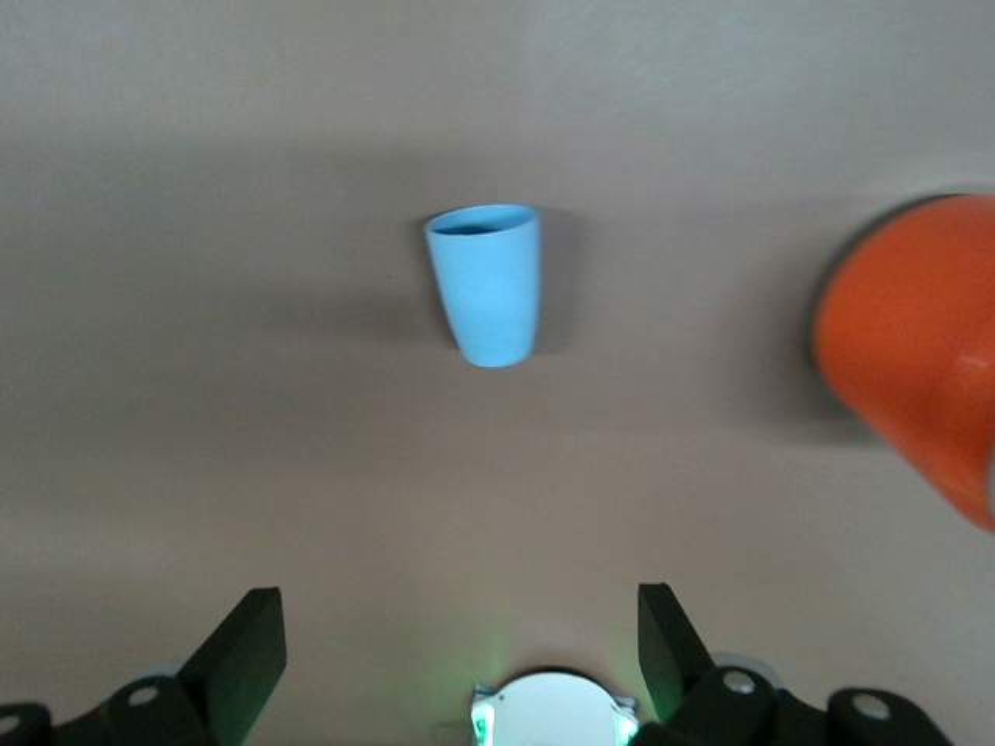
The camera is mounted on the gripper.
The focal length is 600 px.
Does the cup have a width larger than 1 in?
1. Yes 2. No
1. Yes
Actual length of the cup, please.
1. 4.7 in 2. 2.9 in
1. 4.7 in
Estimate the distance that separates the can at (x=918, y=350) and the cup at (x=487, y=285).
1. 3.9 in 2. 6.4 in 3. 17.2 in 4. 10.5 in
4. 10.5 in
